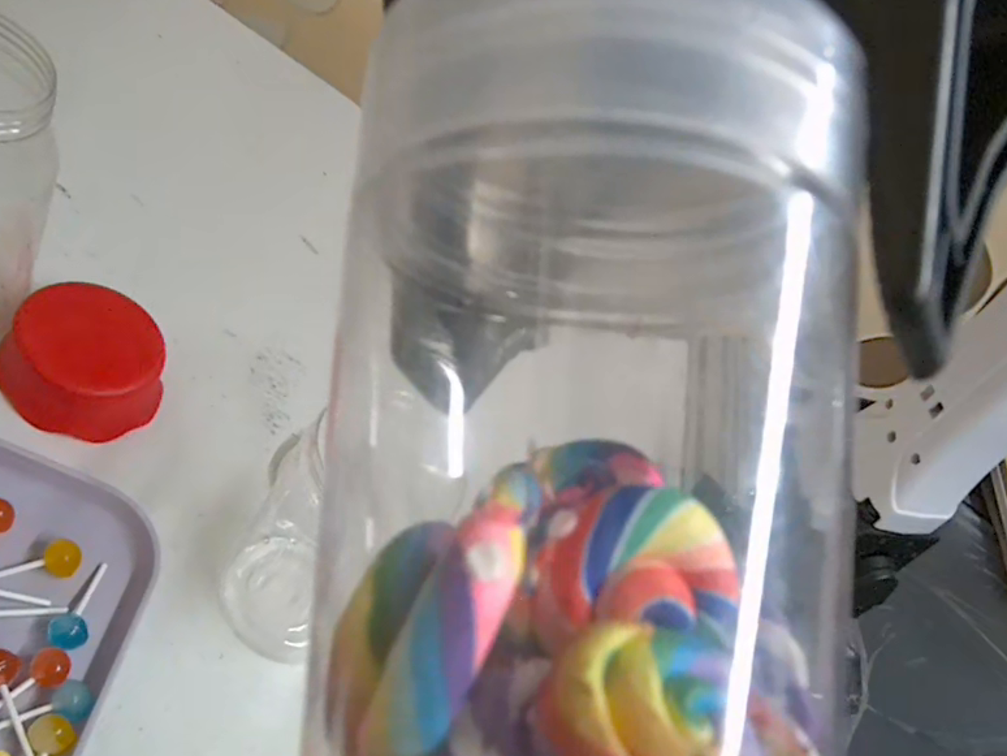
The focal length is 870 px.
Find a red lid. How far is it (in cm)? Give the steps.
Location: (80, 357)
Opposite edges: (64, 433), (102, 286)
Span in pixels = sqrt((102 - 64)^2 + (433 - 286)^2) = 152 px
True span ≈ 7.1 cm
Distance = focal length * true span / span in pixels = 870 * 7.1 / 152 = 40.6 cm
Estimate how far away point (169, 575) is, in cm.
40.1
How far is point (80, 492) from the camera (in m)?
0.393
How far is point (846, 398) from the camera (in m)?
0.089
